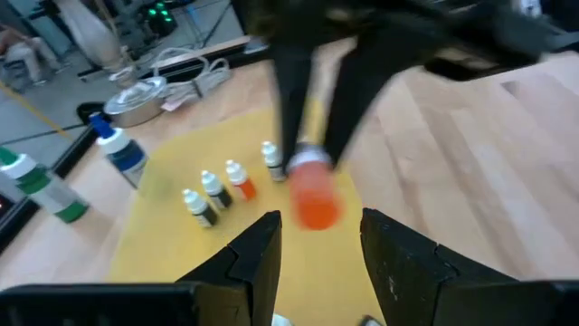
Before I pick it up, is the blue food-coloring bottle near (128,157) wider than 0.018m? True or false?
true

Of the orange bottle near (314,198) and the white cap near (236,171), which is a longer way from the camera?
the white cap

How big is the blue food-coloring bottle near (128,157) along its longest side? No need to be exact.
0.07m

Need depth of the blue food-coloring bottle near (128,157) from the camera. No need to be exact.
0.31m

